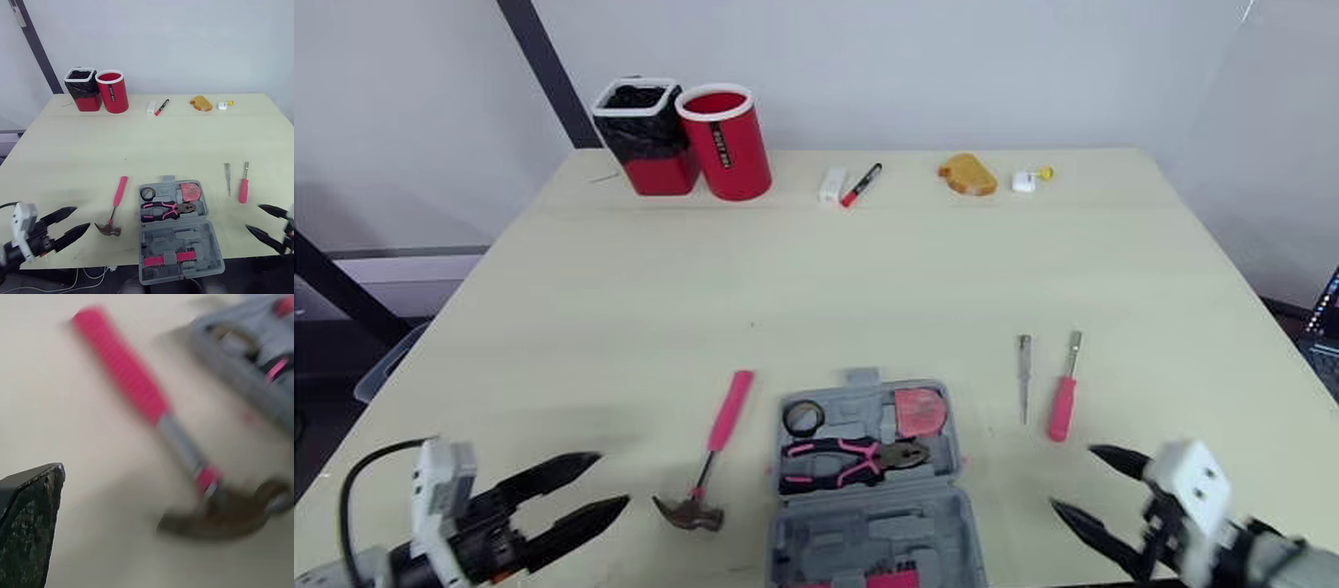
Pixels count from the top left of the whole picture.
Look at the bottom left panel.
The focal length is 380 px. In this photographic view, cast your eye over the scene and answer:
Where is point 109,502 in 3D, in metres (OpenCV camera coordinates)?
(-0.015, 0.026, 0.159)

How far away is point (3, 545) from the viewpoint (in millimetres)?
65

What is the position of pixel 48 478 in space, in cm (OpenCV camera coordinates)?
(-2.3, 0.9, 9.1)

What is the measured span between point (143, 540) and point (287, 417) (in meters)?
0.129

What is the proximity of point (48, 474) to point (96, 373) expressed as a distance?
12.4 cm

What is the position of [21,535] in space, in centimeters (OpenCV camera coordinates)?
(-2.4, 1.8, 7.3)

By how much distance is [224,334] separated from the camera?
25.7cm

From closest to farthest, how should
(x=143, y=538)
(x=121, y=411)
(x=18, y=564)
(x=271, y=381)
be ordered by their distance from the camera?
1. (x=18, y=564)
2. (x=143, y=538)
3. (x=121, y=411)
4. (x=271, y=381)

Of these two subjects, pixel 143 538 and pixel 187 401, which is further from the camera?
pixel 187 401

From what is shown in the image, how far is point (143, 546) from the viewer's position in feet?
0.493

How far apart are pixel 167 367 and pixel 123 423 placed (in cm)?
5.8

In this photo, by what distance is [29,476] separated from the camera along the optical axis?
0.084 metres

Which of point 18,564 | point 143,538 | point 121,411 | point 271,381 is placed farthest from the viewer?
point 271,381

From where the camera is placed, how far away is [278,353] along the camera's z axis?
265 mm

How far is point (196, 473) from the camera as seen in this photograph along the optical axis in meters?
0.181

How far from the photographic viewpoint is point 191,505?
6.67 inches

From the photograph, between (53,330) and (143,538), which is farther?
(53,330)

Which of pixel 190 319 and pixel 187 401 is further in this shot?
pixel 190 319

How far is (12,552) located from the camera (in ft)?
0.225

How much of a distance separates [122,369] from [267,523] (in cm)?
11.1

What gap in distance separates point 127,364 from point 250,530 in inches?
4.40

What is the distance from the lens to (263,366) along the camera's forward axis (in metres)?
0.249

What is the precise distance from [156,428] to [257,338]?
0.124m
